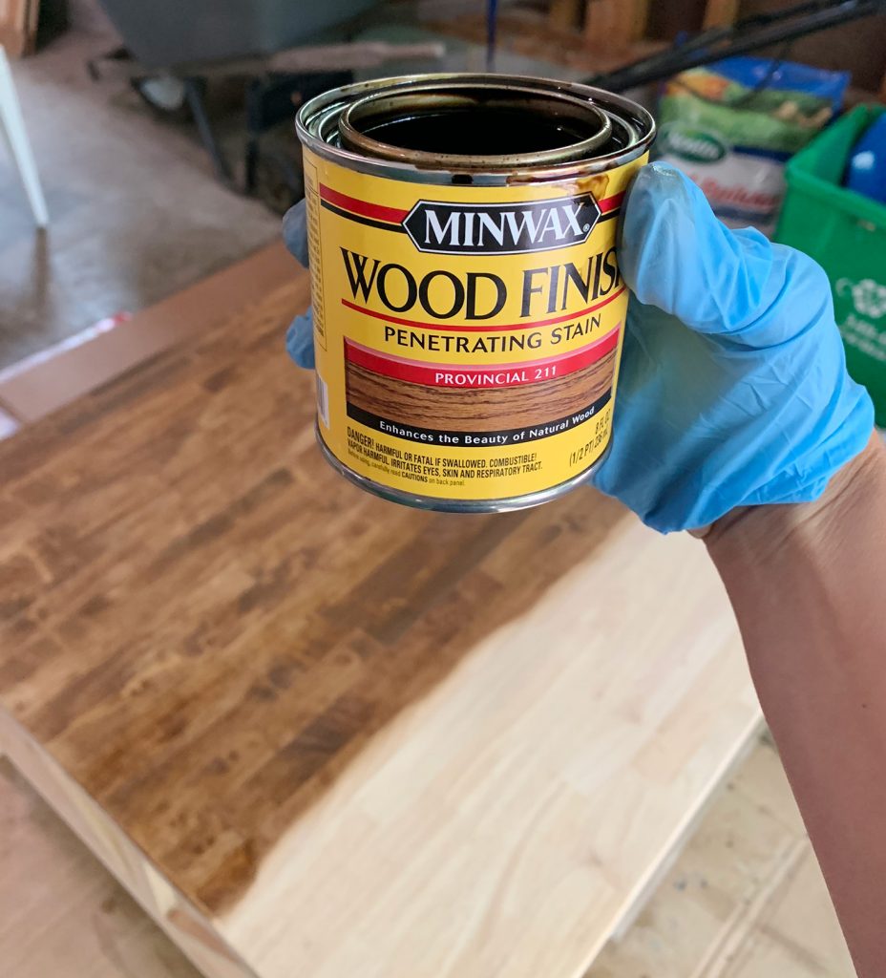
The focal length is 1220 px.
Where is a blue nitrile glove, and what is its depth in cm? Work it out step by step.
Position in the image: (714, 364)
Opposite edges: (293, 212), (836, 466)
Apparent span = √((836 − 293)² + (466 − 212)²) = 599 px
Actual span ≈ 14.7 cm
Depth = focal length × actual span / apparent span = 1220 × 14.7 / 599 = 29.9 cm
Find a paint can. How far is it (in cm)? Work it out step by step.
Position in the image: (468, 283)
Opposite edges: (461, 512), (474, 77)
Apparent span = √((474 − 461)² + (512 − 77)²) = 435 px
Actual span ≈ 8.6 cm
Depth = focal length × actual span / apparent span = 1220 × 8.6 / 435 = 24.1 cm
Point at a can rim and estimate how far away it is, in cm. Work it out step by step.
Position in the image: (518, 172)
Opposite edges: (295, 125), (653, 134)
Apparent span = √((653 − 295)² + (134 − 125)²) = 358 px
Actual span ≈ 7.0 cm
Depth = focal length × actual span / apparent span = 1220 × 7.0 / 358 = 23.9 cm
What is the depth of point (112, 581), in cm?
36.3
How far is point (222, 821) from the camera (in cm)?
30.6
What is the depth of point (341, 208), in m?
0.233
